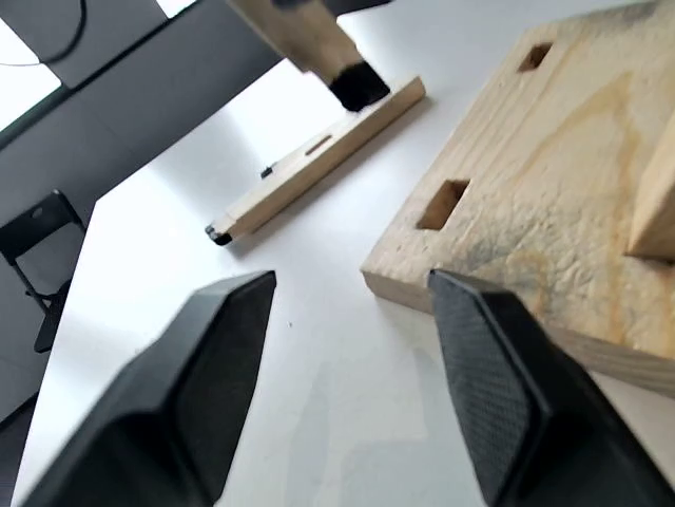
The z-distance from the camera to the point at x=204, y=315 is 6.6 centimeters.
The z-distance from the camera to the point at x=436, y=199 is 17.7 centimeters.
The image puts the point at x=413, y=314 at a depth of 16.2 centimeters.
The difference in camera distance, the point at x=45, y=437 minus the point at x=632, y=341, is 14.7 centimeters.
